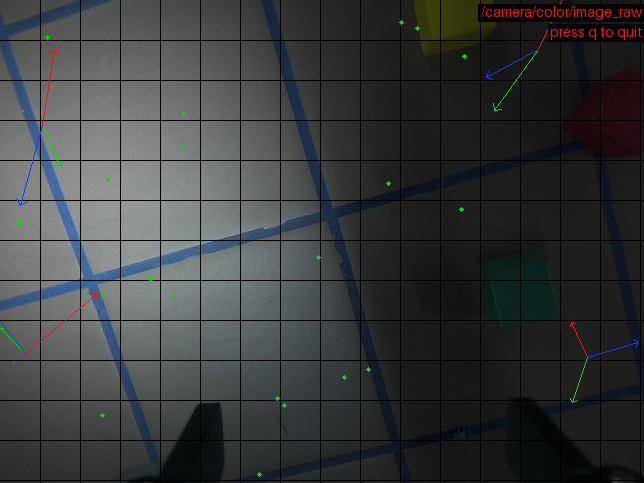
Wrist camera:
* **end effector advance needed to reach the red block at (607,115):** 213 mm
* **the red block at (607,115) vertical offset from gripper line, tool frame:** up 132 mm
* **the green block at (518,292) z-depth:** 379 mm
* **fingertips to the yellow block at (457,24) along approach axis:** 215 mm
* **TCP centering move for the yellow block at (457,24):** right 86 mm / up 199 mm
